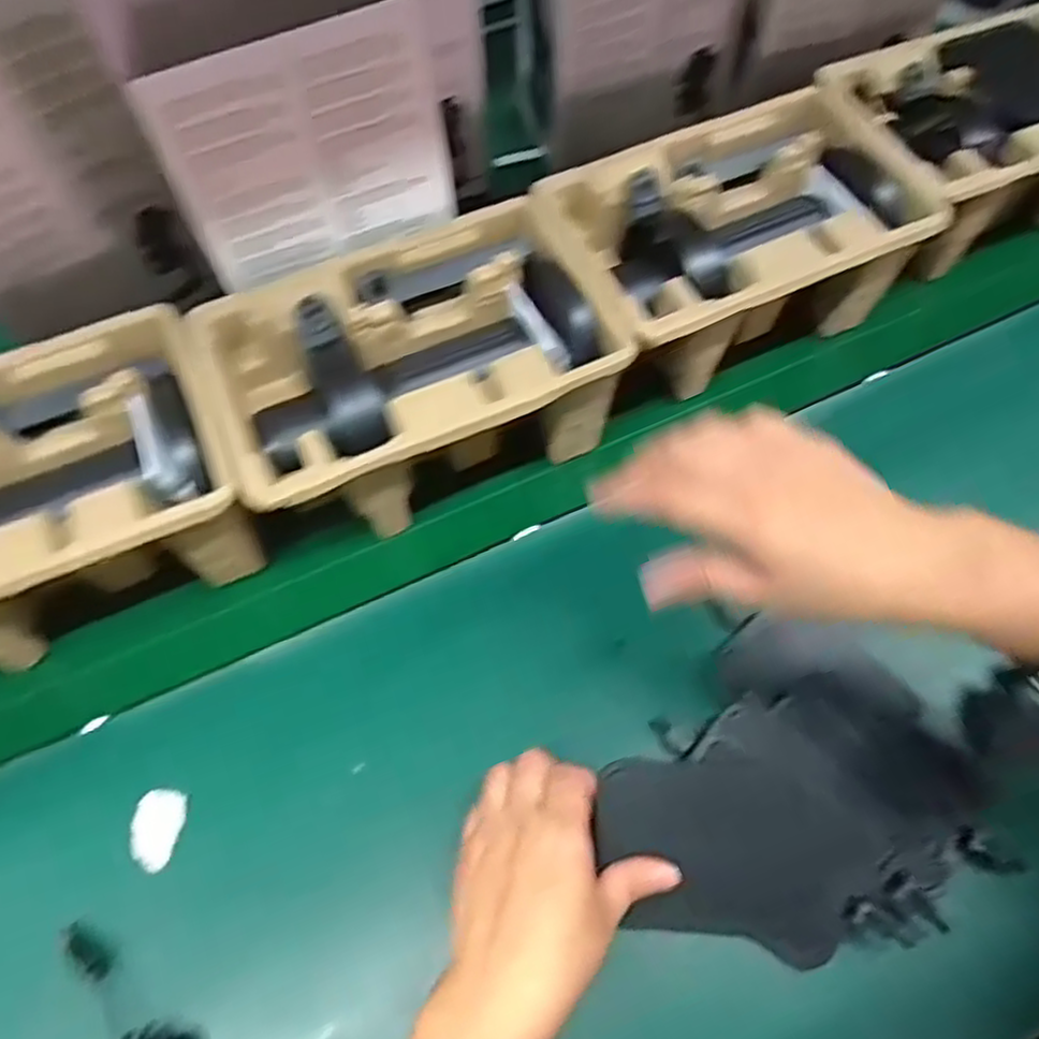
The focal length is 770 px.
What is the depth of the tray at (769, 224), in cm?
52.8
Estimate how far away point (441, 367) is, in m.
0.43
